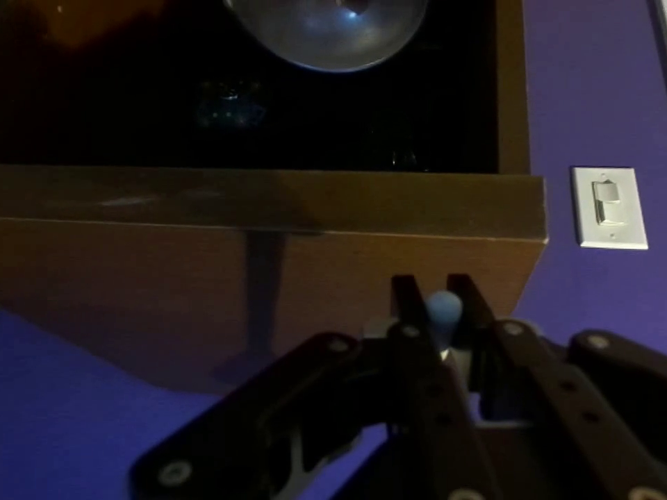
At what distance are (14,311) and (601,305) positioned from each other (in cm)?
61.2

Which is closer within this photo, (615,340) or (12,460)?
(615,340)

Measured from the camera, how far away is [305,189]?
0.756 feet

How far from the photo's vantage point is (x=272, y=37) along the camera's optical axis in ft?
1.727

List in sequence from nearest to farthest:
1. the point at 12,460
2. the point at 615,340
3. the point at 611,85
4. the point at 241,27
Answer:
1. the point at 615,340
2. the point at 241,27
3. the point at 12,460
4. the point at 611,85

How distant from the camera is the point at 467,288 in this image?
0.154 metres

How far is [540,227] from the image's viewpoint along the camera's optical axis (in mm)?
206

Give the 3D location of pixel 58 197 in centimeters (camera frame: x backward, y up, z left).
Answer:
(-24.9, 2.5, 13.4)

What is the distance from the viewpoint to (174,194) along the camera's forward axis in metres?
0.240

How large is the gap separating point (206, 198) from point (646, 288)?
589 mm

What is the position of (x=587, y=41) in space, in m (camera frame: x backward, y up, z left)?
(-0.802, 0.330, -0.400)

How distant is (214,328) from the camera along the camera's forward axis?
0.367 meters

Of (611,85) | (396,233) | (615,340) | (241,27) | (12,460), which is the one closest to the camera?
(615,340)

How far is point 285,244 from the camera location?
0.771 feet

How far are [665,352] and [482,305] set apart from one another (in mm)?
563

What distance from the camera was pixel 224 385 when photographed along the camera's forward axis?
553 mm

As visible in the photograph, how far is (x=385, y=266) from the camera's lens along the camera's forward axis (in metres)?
0.242

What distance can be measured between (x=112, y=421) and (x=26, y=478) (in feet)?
0.366

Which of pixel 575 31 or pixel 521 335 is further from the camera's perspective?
pixel 575 31

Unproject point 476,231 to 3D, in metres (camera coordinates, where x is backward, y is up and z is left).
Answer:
(-0.210, 0.008, -0.059)

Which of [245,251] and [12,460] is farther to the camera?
[12,460]

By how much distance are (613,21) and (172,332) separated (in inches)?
32.78

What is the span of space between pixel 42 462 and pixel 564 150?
78.7 cm
